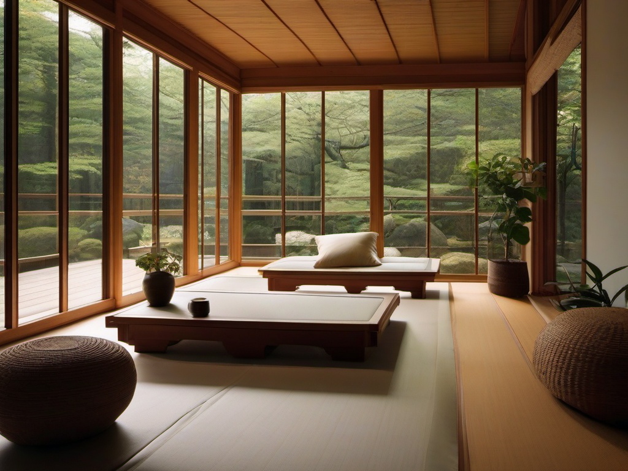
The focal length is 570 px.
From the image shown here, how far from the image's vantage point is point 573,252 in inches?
190

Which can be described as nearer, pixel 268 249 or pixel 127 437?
pixel 127 437

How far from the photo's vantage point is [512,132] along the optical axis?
22.7 feet

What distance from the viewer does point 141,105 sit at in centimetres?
525

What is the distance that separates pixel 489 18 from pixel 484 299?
2736 mm

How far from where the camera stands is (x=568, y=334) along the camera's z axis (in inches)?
97.1

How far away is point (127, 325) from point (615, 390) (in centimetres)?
264

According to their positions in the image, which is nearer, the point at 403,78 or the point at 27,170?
the point at 27,170

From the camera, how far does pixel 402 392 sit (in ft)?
8.90

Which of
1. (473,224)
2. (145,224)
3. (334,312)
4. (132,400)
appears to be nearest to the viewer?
(132,400)

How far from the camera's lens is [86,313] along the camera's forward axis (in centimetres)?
446

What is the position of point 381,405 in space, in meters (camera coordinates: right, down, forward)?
(0.30, 0.76, 2.54)

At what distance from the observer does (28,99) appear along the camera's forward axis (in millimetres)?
3789

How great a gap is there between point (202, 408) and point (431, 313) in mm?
2691

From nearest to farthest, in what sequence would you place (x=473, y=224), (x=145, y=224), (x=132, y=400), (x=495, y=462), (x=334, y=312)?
(x=495, y=462), (x=132, y=400), (x=334, y=312), (x=145, y=224), (x=473, y=224)

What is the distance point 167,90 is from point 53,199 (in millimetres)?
2130

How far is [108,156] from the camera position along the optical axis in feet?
15.4

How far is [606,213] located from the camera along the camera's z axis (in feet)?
11.1

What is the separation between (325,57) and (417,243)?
2.60m

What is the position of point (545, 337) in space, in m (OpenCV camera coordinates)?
(1.07, 0.47, 2.63)

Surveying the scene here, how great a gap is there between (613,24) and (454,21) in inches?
101

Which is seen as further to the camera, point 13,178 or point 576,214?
point 576,214

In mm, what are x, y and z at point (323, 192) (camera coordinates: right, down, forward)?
(126, -567, 7559)
